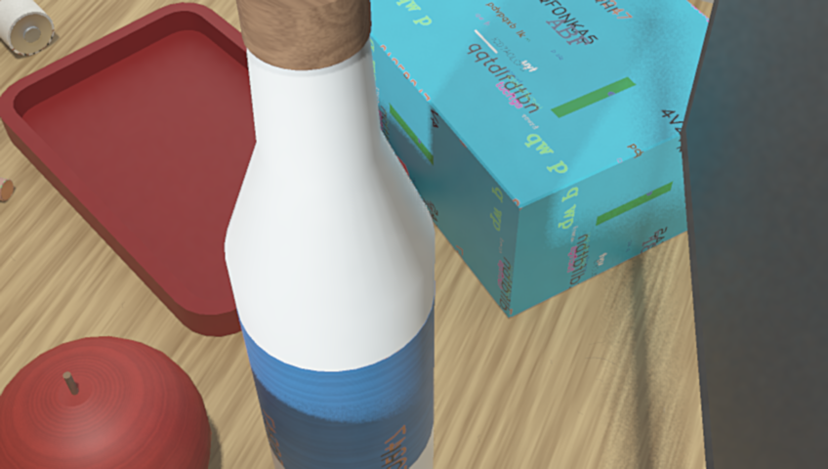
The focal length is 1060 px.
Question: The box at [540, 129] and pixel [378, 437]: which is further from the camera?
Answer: The box at [540, 129].

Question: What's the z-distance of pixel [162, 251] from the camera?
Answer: Around 0.475 m.

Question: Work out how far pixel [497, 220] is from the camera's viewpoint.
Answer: Around 0.421 m.

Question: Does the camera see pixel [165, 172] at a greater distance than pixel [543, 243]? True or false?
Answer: True.

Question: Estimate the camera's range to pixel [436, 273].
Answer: Around 0.469 m.

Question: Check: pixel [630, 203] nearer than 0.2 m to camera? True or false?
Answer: False.

